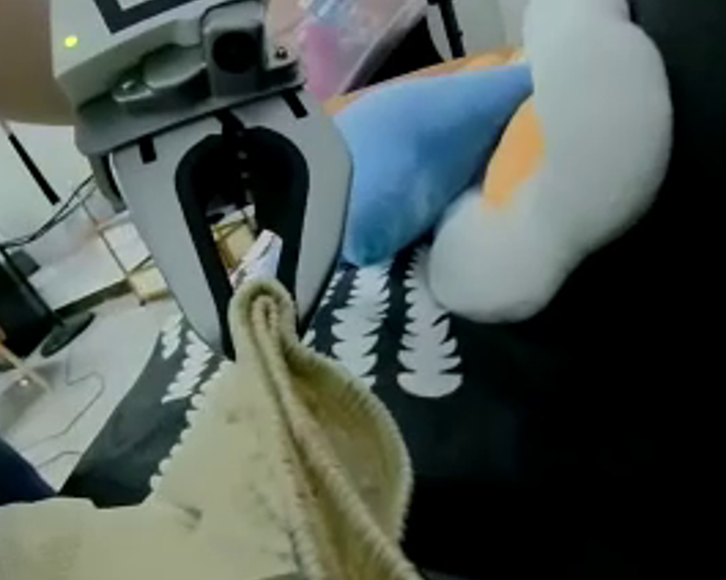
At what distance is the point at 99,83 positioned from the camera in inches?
6.47

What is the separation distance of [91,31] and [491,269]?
282 millimetres

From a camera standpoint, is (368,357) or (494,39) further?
(494,39)

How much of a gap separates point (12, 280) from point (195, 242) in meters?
3.101

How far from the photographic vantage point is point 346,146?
0.602 feet

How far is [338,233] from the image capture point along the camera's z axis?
0.170m

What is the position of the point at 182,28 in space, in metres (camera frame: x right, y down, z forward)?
(-0.076, -0.113, 0.160)

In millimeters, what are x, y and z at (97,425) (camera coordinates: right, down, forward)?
(-916, 431, 1232)

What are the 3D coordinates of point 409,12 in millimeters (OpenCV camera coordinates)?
(111, -712, 988)

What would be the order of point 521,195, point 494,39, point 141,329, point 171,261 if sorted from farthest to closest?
point 141,329 → point 494,39 → point 521,195 → point 171,261

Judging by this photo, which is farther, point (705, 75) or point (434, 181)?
point (434, 181)

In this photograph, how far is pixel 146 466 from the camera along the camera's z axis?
1.023ft

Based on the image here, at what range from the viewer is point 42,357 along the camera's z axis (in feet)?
7.033

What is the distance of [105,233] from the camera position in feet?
6.510

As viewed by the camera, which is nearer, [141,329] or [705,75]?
[705,75]

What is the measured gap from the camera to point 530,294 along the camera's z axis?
28.5cm

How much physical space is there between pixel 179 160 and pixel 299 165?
0.167 feet

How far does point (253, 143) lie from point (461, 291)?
0.671ft

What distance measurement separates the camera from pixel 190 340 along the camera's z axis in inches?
18.51

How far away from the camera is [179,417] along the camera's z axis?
358 millimetres

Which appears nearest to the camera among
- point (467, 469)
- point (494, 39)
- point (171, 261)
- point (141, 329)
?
point (171, 261)

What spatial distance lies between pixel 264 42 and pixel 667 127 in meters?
0.218

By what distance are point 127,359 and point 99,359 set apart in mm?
258
